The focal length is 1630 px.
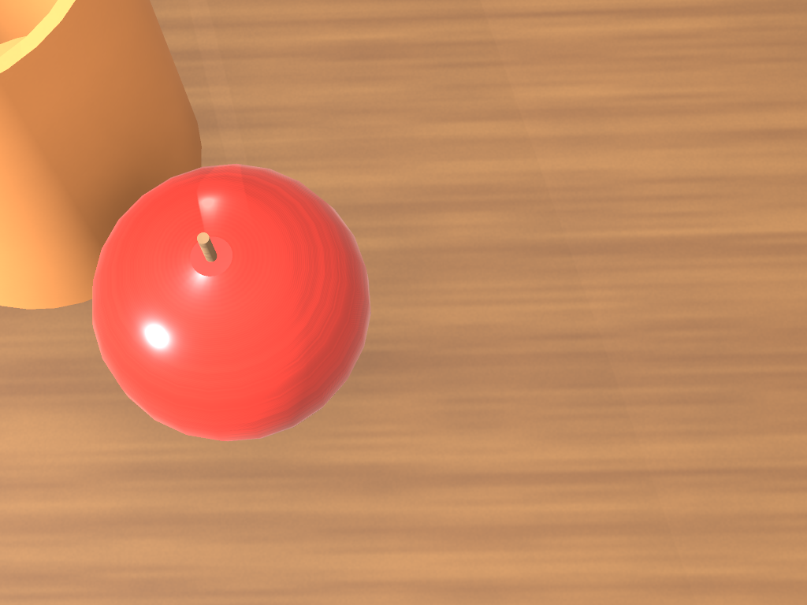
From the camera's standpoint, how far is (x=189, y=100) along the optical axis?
417 millimetres

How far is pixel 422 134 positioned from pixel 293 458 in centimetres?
8.9

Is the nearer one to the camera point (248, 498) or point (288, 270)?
point (288, 270)

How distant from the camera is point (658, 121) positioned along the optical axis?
1.337 feet

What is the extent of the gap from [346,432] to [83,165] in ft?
0.297

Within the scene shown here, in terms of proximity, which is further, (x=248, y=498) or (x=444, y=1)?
(x=444, y=1)

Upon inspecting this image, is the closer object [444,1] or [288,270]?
[288,270]

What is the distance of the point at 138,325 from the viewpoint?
0.342 m

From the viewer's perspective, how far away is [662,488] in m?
0.376

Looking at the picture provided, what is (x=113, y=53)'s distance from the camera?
327mm

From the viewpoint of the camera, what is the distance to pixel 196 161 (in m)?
0.403

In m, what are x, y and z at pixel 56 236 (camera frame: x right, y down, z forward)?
(-0.077, -0.015, 0.362)

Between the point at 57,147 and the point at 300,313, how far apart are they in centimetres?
6.0

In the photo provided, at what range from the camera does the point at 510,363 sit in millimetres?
388

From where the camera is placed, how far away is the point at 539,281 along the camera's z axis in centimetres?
39.5

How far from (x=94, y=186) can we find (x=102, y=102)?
2.6 cm

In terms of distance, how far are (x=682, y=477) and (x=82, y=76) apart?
16.3 centimetres

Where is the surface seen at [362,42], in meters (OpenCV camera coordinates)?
(-0.010, -0.067, 0.420)

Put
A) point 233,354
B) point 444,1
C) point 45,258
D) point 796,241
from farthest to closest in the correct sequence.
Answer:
point 444,1, point 796,241, point 45,258, point 233,354

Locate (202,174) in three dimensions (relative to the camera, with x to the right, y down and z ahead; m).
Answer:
(-0.044, -0.028, 0.355)

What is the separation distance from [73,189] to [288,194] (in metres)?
0.046

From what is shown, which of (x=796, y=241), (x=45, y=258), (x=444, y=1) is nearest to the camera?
(x=45, y=258)

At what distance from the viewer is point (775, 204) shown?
398mm
